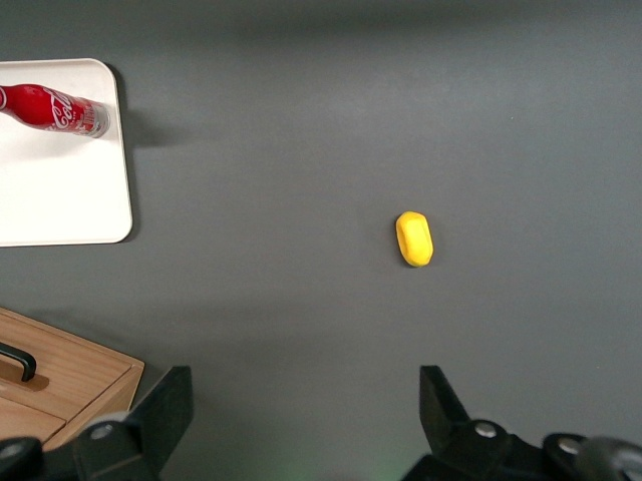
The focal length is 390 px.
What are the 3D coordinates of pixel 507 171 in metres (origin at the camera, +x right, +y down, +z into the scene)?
(0.271, -0.103, 0.575)

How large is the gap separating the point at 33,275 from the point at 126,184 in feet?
0.712

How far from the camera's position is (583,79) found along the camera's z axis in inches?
21.75

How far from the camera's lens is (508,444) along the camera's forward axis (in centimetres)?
9.1

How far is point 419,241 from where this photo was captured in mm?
546

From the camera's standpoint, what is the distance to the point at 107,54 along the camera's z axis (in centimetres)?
55.3

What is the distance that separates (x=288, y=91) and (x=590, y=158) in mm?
459

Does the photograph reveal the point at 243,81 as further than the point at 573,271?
No

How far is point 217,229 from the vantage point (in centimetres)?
59.3

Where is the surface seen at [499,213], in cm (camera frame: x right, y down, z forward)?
(26.3, -4.1, 58.5)

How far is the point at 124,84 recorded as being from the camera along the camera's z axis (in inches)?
22.03

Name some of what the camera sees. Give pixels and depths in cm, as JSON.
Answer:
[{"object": "tray", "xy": [60, 191], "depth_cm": 58.5}, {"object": "bottle", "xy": [50, 109], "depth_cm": 45.5}]

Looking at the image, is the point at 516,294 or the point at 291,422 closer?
the point at 516,294

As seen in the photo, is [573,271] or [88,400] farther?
[573,271]

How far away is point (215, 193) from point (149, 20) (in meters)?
0.260

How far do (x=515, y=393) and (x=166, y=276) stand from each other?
59.9 centimetres

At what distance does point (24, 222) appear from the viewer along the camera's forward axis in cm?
59.4

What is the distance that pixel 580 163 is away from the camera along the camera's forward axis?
1.877 feet
